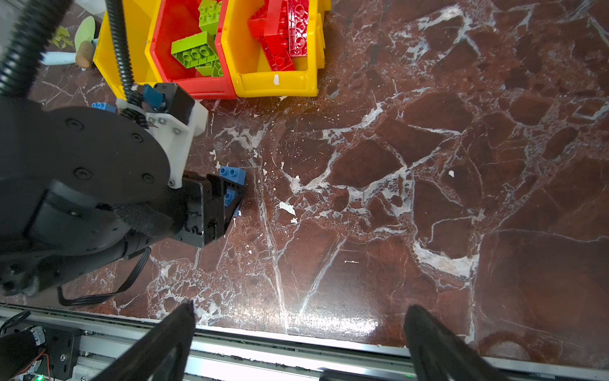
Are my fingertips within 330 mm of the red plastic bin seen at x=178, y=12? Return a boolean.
false

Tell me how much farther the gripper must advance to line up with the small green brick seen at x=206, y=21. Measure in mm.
347 mm

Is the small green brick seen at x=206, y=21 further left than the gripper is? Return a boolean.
true

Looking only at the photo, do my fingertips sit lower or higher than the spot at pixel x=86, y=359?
higher

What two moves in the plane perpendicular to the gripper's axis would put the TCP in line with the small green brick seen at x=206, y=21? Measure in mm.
left: 135 mm, up: 159 mm

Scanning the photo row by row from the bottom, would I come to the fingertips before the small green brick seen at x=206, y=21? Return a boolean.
true

